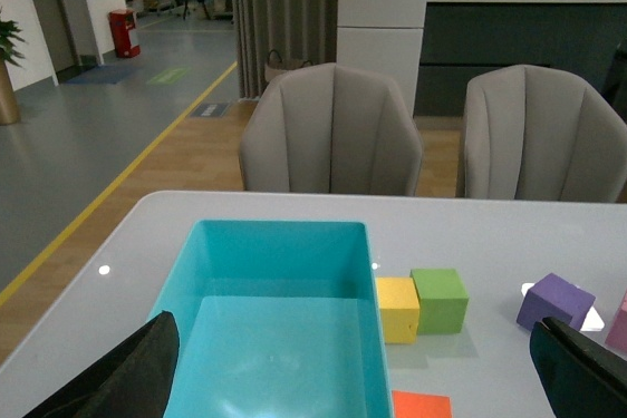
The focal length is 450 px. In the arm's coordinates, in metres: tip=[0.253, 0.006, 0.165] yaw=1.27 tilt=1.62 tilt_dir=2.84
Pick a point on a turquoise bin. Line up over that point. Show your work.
Turquoise bin: at (280, 398)
Going straight down, the gripper lands: below the image
Offset right in the image ≈ -0.036 m
Offset up in the image ≈ 0.277 m
Image right, in the arm's axes = (cos(yaw), sin(yaw)) = (cos(1.27), sin(1.27)) = (0.296, 0.955)
Image up, in the arm's axes = (-sin(yaw), cos(yaw)) = (-0.955, 0.296)
Move = offset right × image right + offset up × image up = -0.036 × (0.296, 0.955) + 0.277 × (-0.955, 0.296) = (-0.275, 0.048) m
Goal = tip + move = (0.253, 0.006) + (-0.275, 0.048) = (-0.022, 0.054) m
Length of the move = √((-0.275)² + 0.048²) = 0.279 m
Lined up before moving (within 0.02 m)? 0.279 ≥ 0.02, so no
